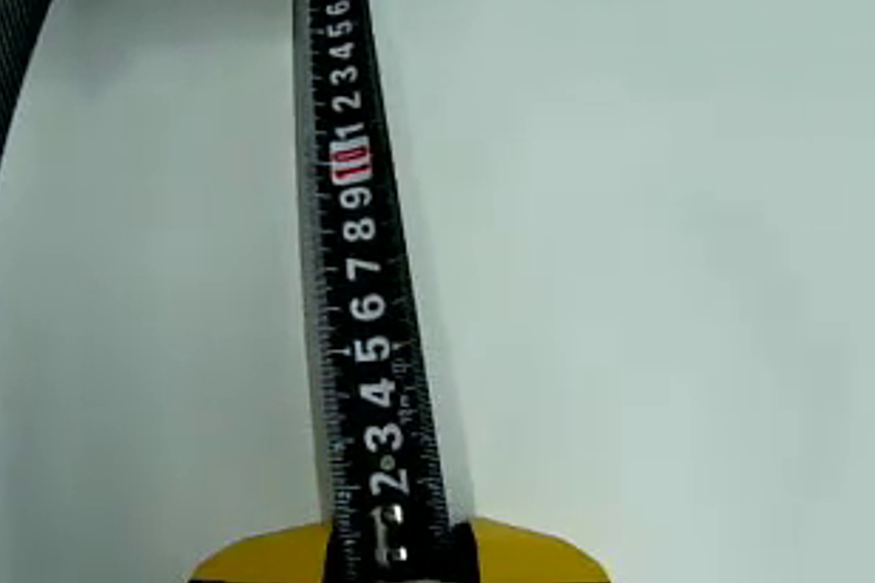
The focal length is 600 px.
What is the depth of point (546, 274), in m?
0.154
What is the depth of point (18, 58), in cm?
23.0
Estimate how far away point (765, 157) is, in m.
0.166
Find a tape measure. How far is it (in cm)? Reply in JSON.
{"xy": [390, 527], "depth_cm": 10.5}
